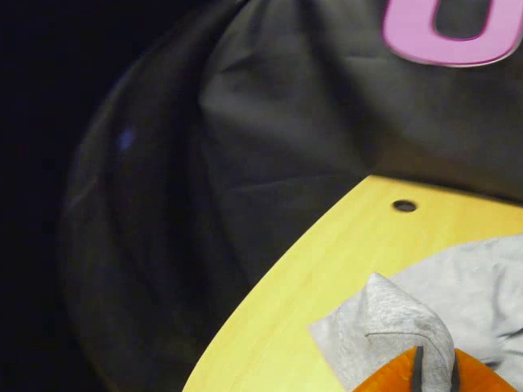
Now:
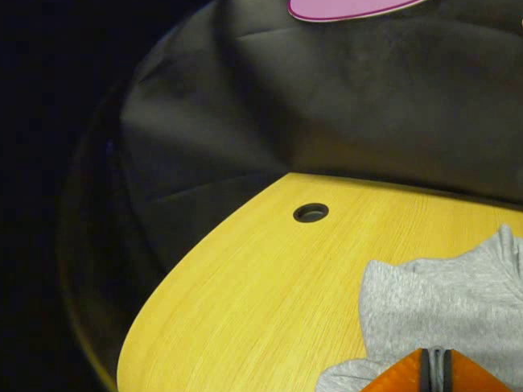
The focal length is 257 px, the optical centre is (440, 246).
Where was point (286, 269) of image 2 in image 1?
[406, 240]
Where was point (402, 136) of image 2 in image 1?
[469, 156]
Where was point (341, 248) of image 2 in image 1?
[439, 229]
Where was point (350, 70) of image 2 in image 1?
[434, 104]
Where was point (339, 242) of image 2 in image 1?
[432, 228]
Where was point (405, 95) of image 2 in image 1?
[474, 128]
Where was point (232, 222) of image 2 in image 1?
[339, 209]
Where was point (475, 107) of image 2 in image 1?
[520, 140]
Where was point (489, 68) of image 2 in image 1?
out of view
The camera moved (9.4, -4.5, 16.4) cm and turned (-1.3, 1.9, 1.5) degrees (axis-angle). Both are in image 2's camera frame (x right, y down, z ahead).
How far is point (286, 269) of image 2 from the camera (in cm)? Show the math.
In image 1: (406, 240)
Lens distortion: too large to triangulate
Depth ≈ 23.6 cm
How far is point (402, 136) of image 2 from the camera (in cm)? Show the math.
In image 1: (469, 156)
Lens distortion: too large to triangulate
Depth ≈ 34.7 cm
